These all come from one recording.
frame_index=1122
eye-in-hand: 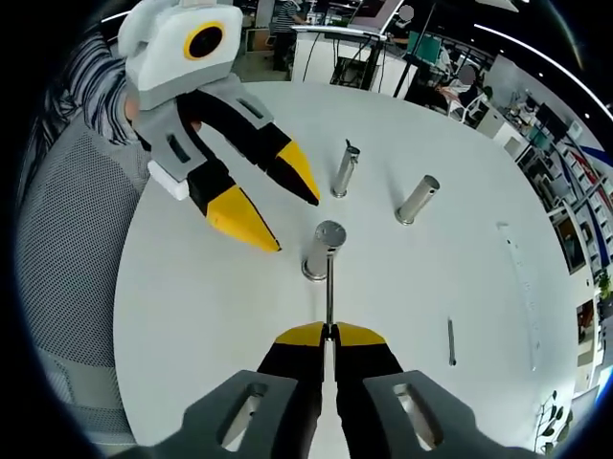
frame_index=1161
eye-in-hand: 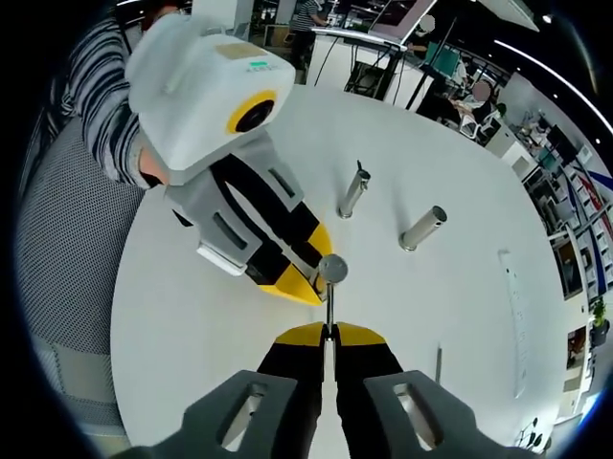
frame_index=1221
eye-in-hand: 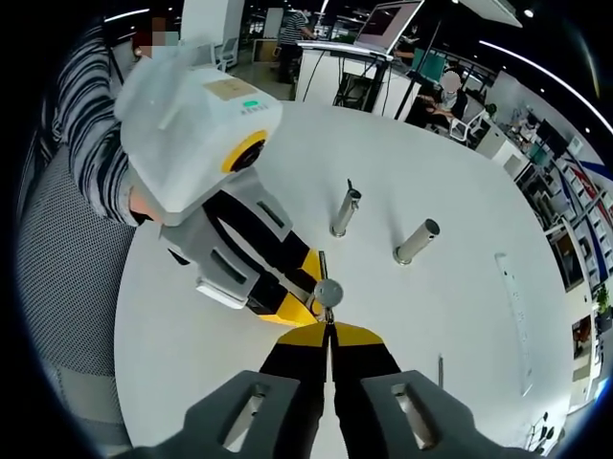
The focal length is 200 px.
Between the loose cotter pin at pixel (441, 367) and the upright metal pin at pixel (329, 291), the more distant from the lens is the loose cotter pin.
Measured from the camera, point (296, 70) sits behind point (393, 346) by 88.2 inches.
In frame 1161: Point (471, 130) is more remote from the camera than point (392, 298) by 54.8 inches.
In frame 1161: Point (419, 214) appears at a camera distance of 10.1 inches.
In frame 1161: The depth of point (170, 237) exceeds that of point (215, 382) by 2.1 inches.
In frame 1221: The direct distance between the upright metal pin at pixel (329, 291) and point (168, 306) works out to 6.3 inches.
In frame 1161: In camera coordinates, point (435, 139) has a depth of 16.1 inches.
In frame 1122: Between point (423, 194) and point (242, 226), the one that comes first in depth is point (242, 226).
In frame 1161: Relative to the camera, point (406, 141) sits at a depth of 14.0 inches.
